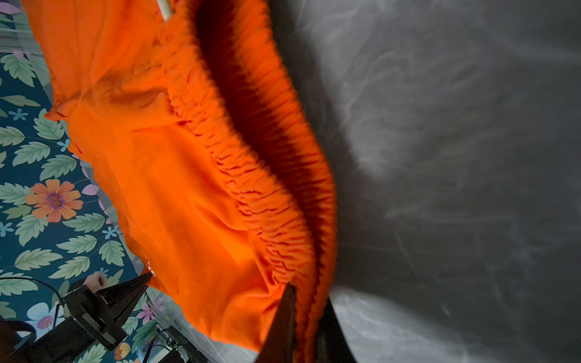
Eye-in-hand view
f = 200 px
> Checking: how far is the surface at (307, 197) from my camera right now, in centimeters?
I'd estimate 8.6 cm.
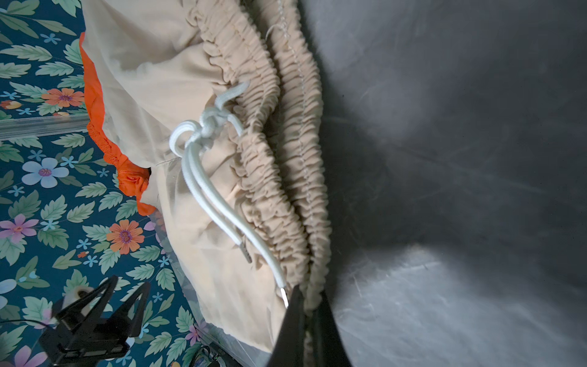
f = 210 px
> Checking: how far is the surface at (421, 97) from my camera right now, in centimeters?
I'd estimate 7.4 cm.
